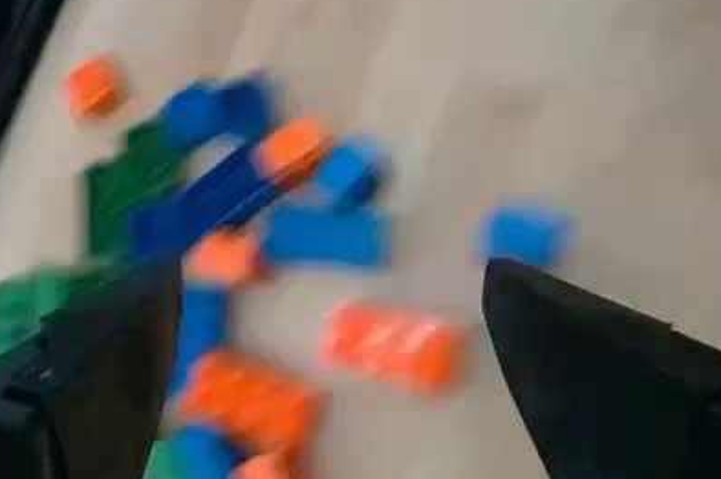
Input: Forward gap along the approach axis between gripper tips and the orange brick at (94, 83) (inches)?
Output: 11.9 inches
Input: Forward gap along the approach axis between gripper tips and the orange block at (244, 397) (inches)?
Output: 5.9 inches
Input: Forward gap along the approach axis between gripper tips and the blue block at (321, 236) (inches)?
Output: 7.5 inches
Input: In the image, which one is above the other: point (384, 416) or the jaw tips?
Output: the jaw tips
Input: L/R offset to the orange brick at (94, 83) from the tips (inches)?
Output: left: 5.3 inches
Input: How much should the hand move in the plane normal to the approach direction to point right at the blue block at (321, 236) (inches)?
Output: right: 0.4 inches; down: 2.9 inches
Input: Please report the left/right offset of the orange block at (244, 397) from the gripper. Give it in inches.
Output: left: 1.1 inches
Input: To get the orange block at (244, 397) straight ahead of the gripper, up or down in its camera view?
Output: down
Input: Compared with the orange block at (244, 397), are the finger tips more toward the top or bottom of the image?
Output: top
